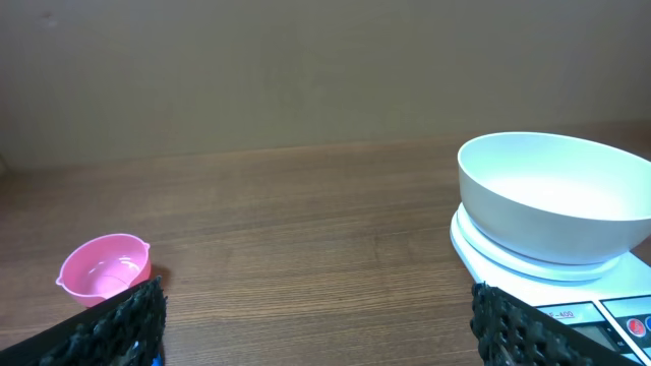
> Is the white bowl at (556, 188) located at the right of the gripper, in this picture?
Yes.
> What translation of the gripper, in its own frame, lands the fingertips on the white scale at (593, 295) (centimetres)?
Right: 22.1 centimetres, down: 12.9 centimetres and forward: 13.1 centimetres.
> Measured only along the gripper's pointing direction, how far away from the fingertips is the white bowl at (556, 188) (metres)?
0.247 metres.
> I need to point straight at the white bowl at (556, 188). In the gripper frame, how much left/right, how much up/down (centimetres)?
Right: 25.1 centimetres and down: 8.9 centimetres.
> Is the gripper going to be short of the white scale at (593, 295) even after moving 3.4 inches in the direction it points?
Yes.
